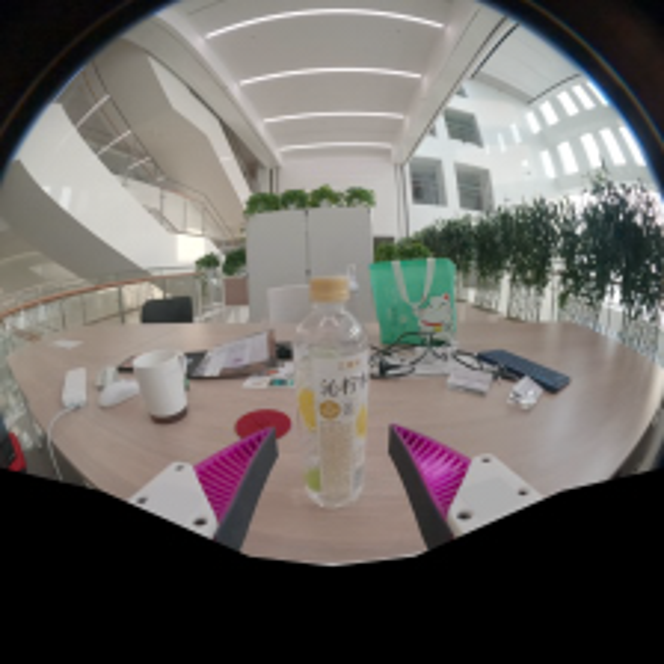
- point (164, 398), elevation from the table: 4.9 cm
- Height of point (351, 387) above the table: 14.2 cm
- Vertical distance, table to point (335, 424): 11.3 cm
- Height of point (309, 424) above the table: 10.9 cm
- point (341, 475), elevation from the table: 5.4 cm
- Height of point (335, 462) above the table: 7.1 cm
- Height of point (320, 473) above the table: 5.6 cm
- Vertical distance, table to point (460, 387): 0.0 cm
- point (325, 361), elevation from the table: 16.3 cm
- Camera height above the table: 22.8 cm
